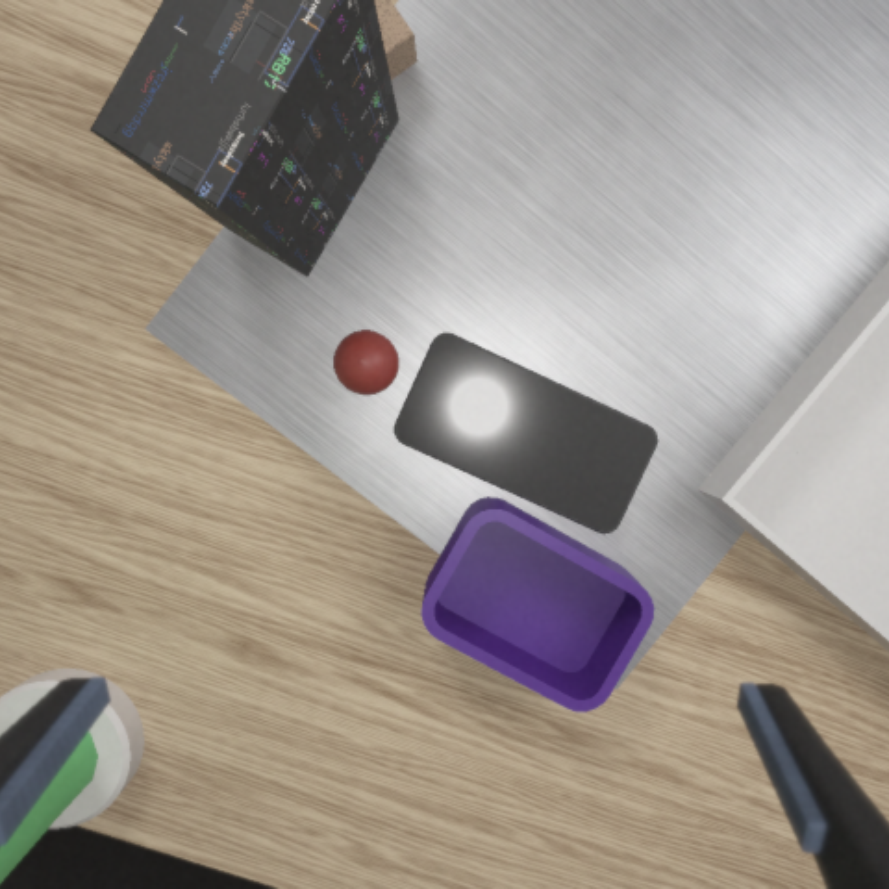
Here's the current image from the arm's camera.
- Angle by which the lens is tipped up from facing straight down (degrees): 4°
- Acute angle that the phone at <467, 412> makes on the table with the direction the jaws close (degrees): 24°
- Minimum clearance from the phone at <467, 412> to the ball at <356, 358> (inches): 0.5 in
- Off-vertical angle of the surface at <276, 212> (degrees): 0°
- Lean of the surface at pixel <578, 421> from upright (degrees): 90°
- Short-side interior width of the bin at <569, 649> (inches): 2.7 in
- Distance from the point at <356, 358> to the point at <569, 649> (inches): 8.6 in
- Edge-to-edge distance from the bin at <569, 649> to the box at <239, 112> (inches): 6.6 in
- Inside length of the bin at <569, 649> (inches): 4.2 in
